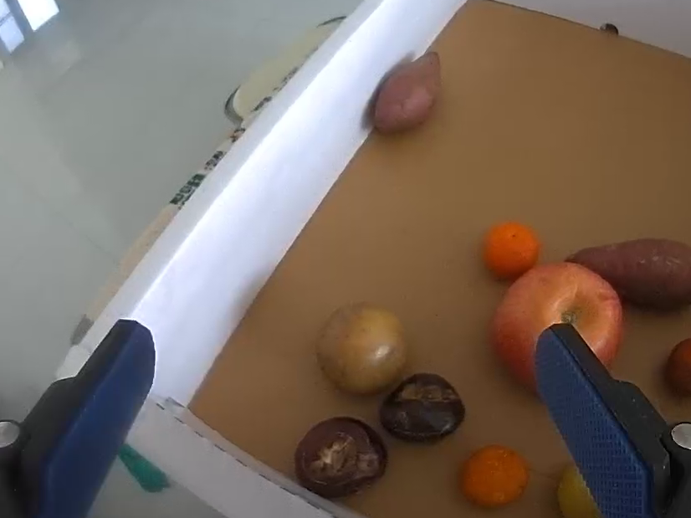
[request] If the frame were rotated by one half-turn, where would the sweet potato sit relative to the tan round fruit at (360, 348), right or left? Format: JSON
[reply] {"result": "left"}
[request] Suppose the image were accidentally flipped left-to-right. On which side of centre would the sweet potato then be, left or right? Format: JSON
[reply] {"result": "left"}
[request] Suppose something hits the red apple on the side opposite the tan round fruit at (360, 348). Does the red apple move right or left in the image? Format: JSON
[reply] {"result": "left"}
